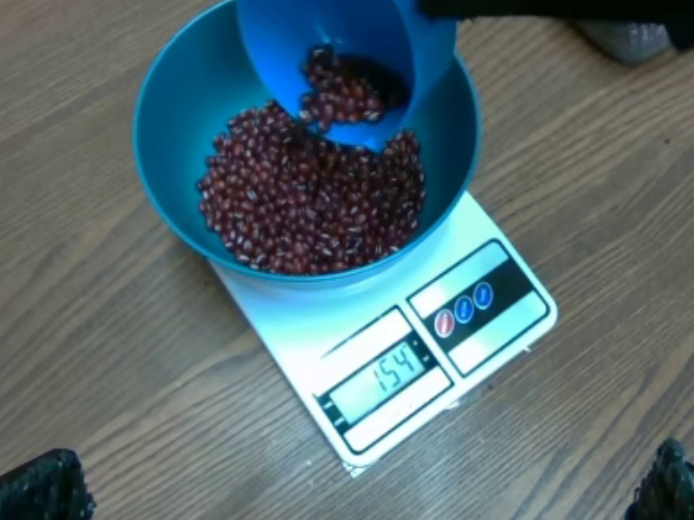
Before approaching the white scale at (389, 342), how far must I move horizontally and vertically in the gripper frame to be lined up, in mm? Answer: 9 mm right; 104 mm down
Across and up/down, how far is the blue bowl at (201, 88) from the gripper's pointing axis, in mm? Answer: 94 mm left; 26 mm up
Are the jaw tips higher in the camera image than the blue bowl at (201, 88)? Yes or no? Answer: No
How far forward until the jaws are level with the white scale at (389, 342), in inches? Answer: About 8.2 in
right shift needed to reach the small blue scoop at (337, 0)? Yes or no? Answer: No
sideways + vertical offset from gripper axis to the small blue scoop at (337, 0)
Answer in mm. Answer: 14 mm left; 70 mm up
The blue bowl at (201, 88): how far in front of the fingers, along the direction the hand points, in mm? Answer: About 259 mm
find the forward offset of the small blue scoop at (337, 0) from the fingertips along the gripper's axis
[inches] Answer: About 7.4 in
